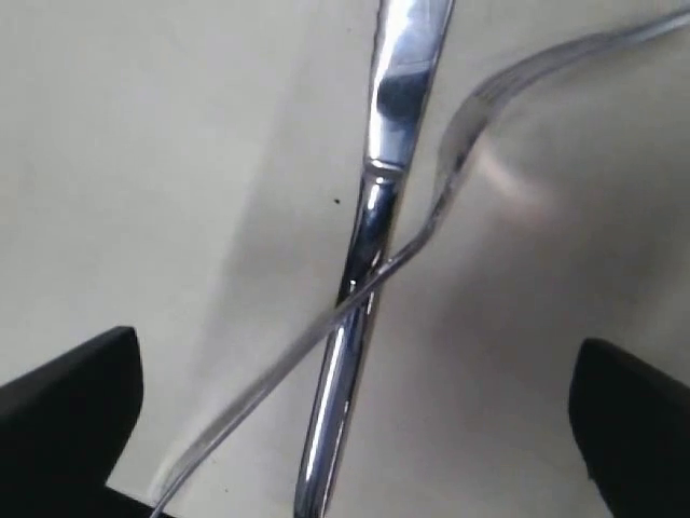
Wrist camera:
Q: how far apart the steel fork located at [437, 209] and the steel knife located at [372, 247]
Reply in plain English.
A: The direct distance between the steel fork located at [437, 209] and the steel knife located at [372, 247] works out to 20 mm.
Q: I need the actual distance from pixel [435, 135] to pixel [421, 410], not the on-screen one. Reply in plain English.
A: Measured in 3D, the distance from pixel [435, 135] to pixel [421, 410] is 80 mm.
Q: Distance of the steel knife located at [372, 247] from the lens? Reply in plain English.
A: The steel knife located at [372, 247] is at a depth of 146 mm.
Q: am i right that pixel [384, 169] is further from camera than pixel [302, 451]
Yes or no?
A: No
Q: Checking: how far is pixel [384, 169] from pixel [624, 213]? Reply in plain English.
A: The straight-line distance between pixel [384, 169] and pixel [624, 213] is 60 mm.
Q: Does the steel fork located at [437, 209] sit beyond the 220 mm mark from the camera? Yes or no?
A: No
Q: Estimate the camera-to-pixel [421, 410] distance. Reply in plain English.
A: The depth of pixel [421, 410] is 157 mm.
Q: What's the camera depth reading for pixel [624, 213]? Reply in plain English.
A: From where the picture was taken, pixel [624, 213] is about 132 mm away.
